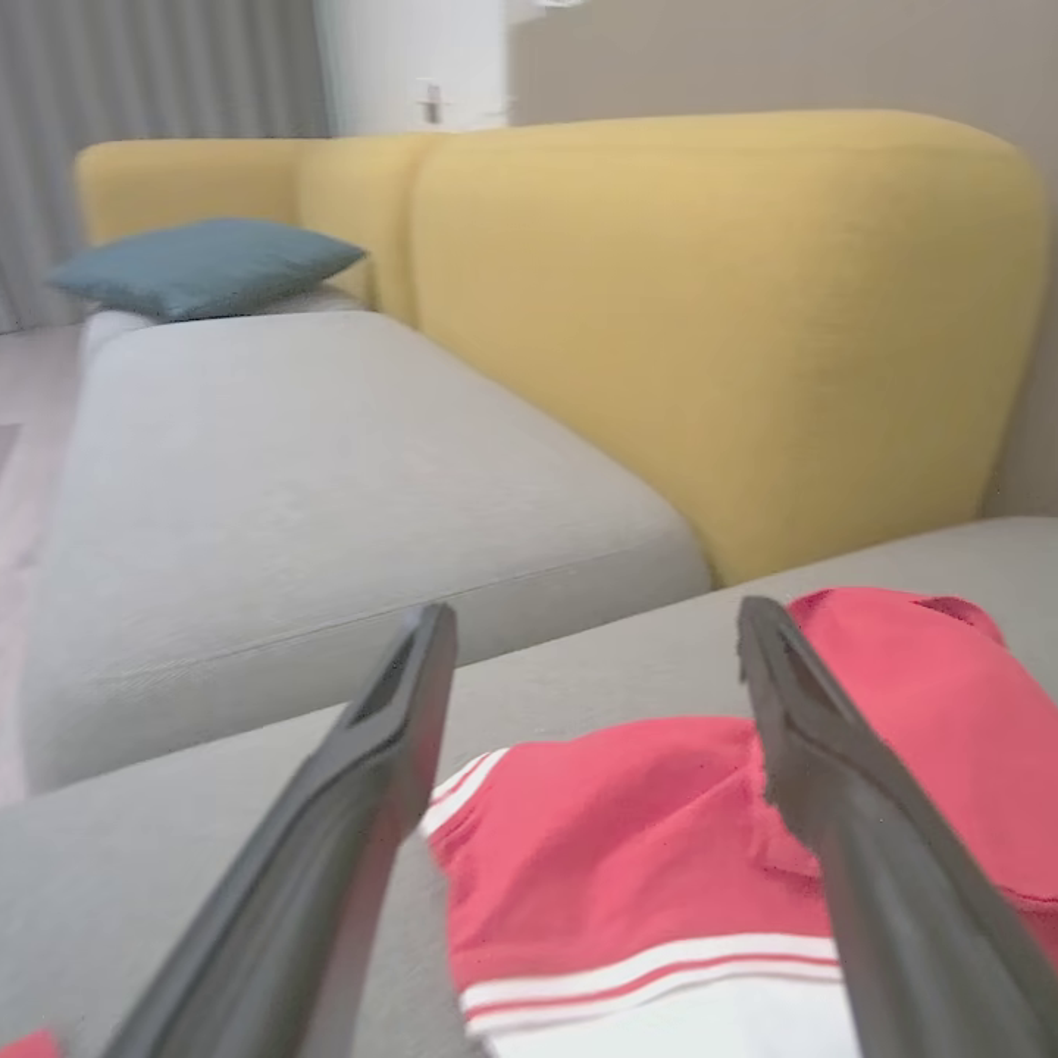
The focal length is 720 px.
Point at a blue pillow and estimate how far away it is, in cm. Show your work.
Location: (203, 269)
Edges: (63, 289), (357, 247)
Span in the image = √((357 − 63)² + (289 − 247)²) = 297 px
Actual span ≈ 59.6 cm
Distance from the camera = focal length × actual span / span in the image = 720 × 59.6 / 297 = 144.5 cm
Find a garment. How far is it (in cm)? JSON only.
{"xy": [641, 930], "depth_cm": 25.6}
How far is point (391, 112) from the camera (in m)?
2.290
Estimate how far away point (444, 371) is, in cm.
106.2
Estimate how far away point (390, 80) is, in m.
2.237
